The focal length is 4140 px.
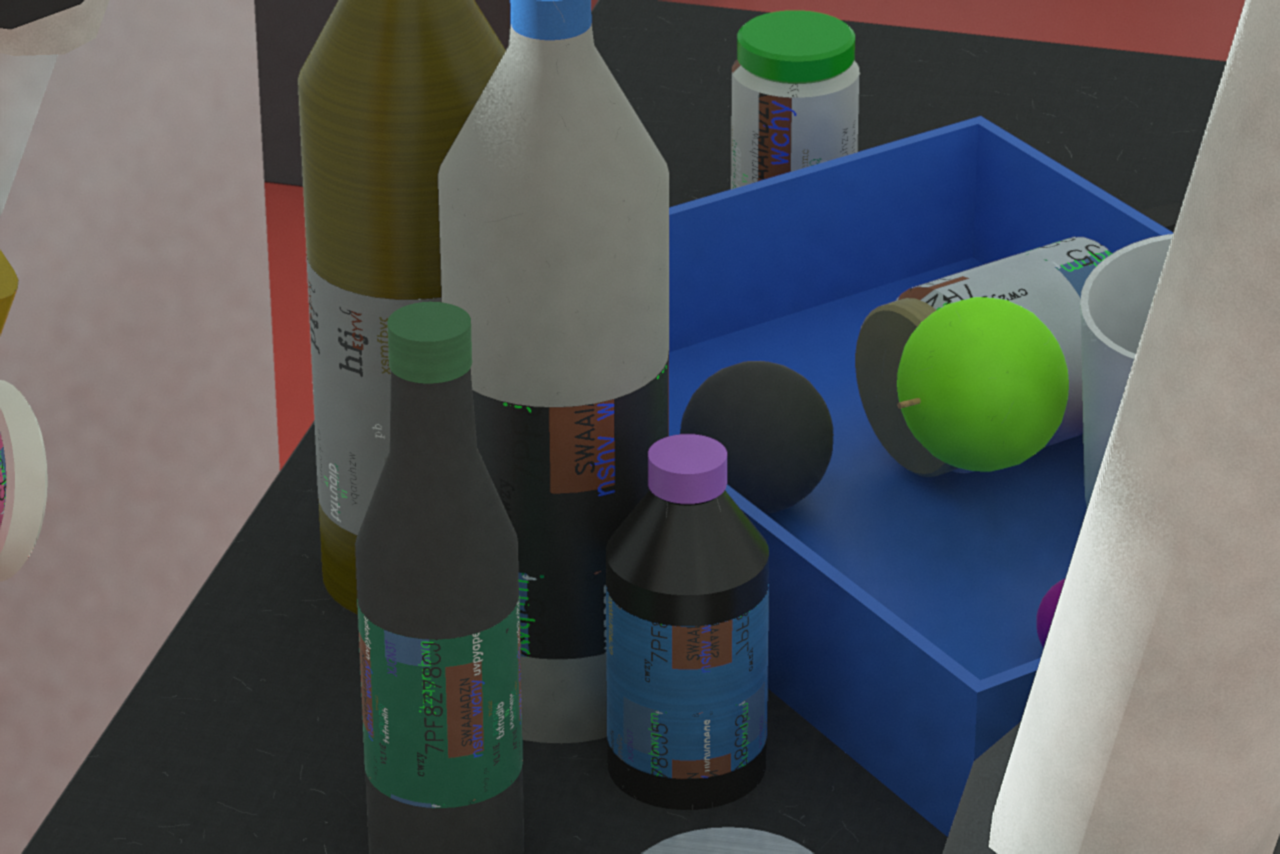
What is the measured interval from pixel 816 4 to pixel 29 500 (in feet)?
10.483

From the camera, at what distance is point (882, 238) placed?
197.5 centimetres

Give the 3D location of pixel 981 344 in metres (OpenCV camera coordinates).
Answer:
(0.141, -0.034, 1.708)

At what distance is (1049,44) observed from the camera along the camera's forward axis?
2235 millimetres

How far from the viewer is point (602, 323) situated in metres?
1.567

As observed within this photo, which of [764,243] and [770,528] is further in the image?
[764,243]

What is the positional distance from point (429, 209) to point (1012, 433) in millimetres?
265

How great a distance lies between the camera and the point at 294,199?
4077 millimetres

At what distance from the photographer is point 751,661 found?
1.596 meters

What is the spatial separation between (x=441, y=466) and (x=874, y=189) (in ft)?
1.696

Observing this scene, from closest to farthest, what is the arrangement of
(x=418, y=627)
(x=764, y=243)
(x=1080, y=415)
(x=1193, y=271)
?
(x=1193, y=271) → (x=418, y=627) → (x=1080, y=415) → (x=764, y=243)

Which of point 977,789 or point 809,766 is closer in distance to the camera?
point 977,789

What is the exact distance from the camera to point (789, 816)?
1613 mm

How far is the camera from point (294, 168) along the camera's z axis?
4.087 metres

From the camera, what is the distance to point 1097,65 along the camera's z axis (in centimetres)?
221.1

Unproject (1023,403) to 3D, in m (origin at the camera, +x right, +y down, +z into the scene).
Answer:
(0.158, -0.010, 1.708)

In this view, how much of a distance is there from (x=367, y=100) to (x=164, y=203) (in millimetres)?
667

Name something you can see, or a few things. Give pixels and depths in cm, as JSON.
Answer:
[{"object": "bottle", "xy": [687, 636], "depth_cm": 157.6}]
